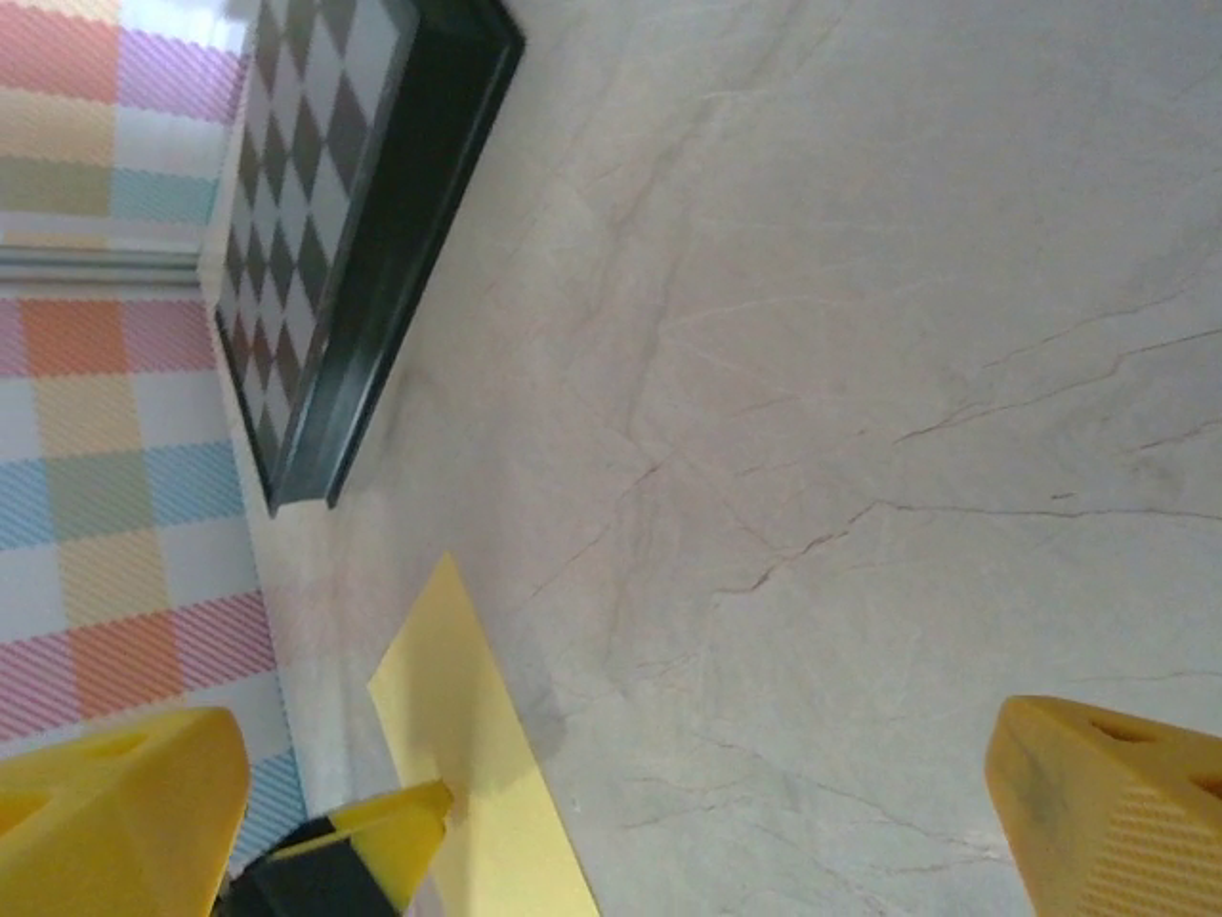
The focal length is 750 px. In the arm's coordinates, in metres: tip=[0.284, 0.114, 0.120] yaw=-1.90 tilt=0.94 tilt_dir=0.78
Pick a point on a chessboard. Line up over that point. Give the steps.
Chessboard: pixel (316, 249)
Going straight down, the gripper lands at: (1012, 588)
Error right in the image ≈ -0.315 m
Error up in the image ≈ 0.115 m
Image right, in the arm's axes = (cos(yaw), sin(yaw)) = (cos(-1.90), sin(-1.90)) = (-0.323, -0.946)
Image up, in the arm's axes = (-sin(yaw), cos(yaw)) = (0.946, -0.323)
Move = error right × image right + error up × image up = -0.315 × (-0.323, -0.946) + 0.115 × (0.946, -0.323) = (0.211, 0.261) m
Target = tip + move = (0.284, 0.114) + (0.211, 0.261) = (0.495, 0.375) m
Length of the move = √(0.211² + 0.261²) = 0.336 m
Lined up before moving (within 0.02 m)? 0.336 ≥ 0.02, so no
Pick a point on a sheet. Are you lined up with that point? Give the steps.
Sheet: pixel (472, 755)
Going straight down, the gripper lands at: (1012, 588)
Error right in the image ≈ -0.272 m
Error up in the image ≈ -0.148 m
Image right, in the arm's axes = (cos(yaw), sin(yaw)) = (cos(-1.90), sin(-1.90)) = (-0.323, -0.946)
Image up, in the arm's axes = (-sin(yaw), cos(yaw)) = (0.946, -0.323)
Move = error right × image right + error up × image up = -0.272 × (-0.323, -0.946) + (-0.148) × (0.946, -0.323) = (-0.052, 0.305) m
Target = tip + move = (0.284, 0.114) + (-0.052, 0.305) = (0.232, 0.419) m
Length of the move = √((-0.052)² + 0.305²) = 0.309 m
Lined up (within 0.02 m)? 0.309 ≥ 0.02, so no
